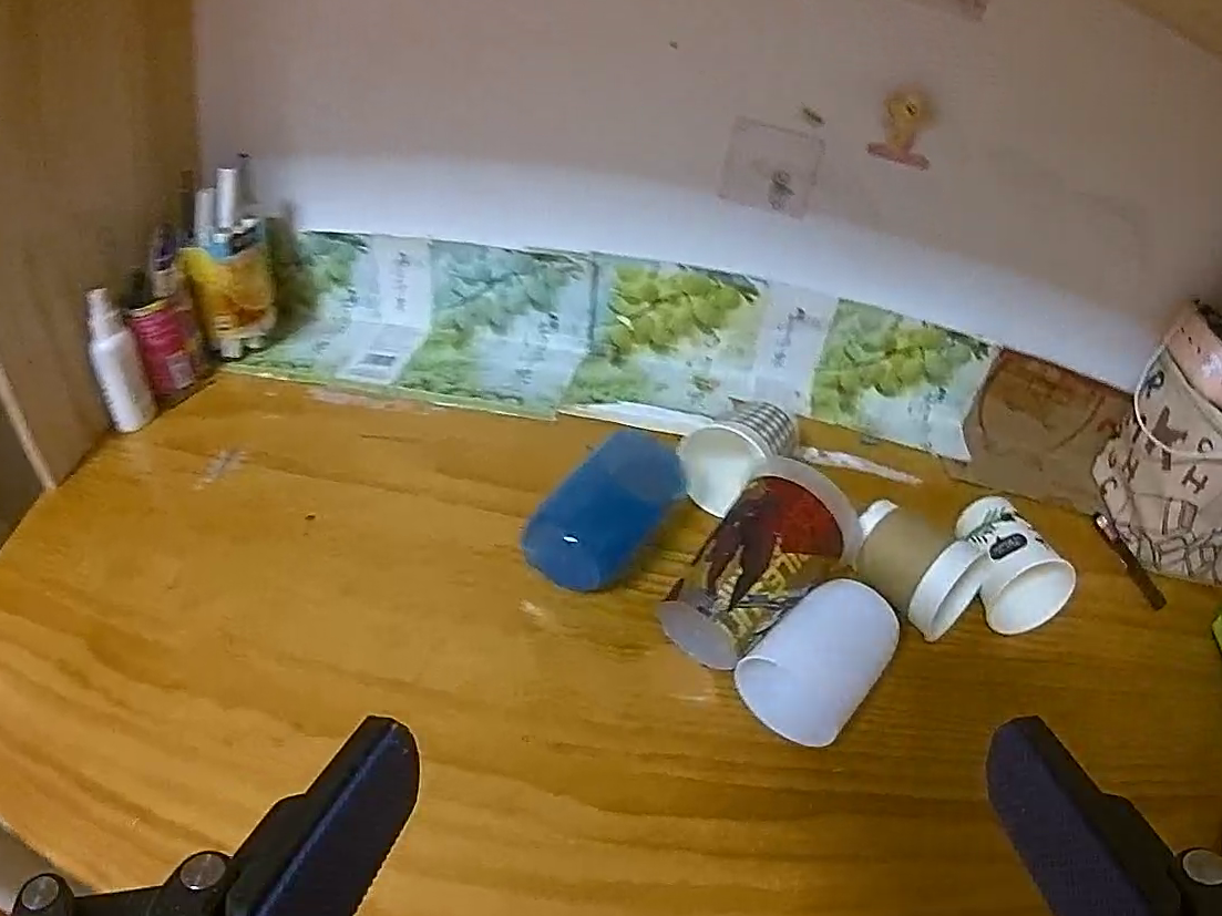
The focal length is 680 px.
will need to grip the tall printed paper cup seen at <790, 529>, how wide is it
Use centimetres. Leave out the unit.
6.3

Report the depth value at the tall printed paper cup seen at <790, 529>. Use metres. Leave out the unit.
0.393

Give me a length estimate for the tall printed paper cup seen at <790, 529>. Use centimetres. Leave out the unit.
13.4

